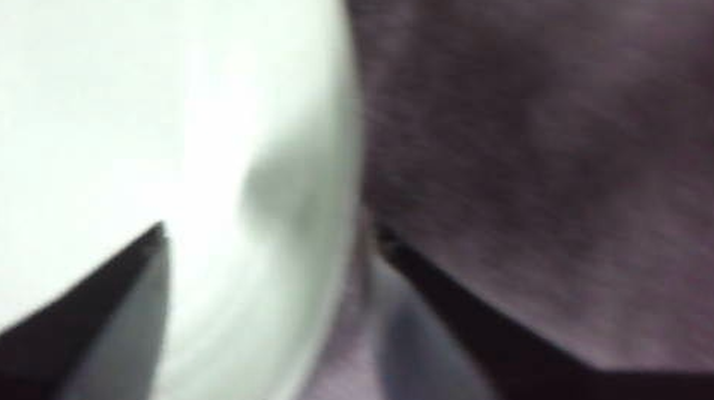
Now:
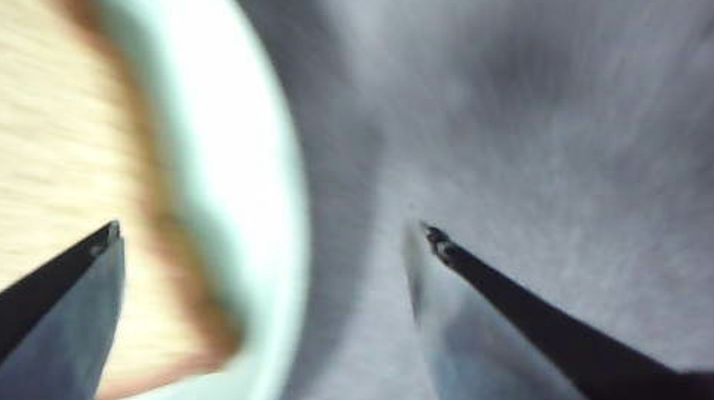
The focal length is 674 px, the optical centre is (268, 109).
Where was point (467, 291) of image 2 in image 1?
on the gripper
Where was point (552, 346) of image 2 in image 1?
on the gripper
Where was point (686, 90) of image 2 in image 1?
out of view
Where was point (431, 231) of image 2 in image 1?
on the gripper
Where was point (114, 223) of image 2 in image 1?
on the gripper
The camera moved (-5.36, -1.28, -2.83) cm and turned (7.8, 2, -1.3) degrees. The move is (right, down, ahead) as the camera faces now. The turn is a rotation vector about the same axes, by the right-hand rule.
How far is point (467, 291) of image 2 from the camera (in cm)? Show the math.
Match in image 1: it moves with the camera, so can't triangulate
Depth ~ 10.4 cm
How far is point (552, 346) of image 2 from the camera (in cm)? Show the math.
Match in image 1: it moves with the camera, so can't triangulate
Depth ~ 8.6 cm
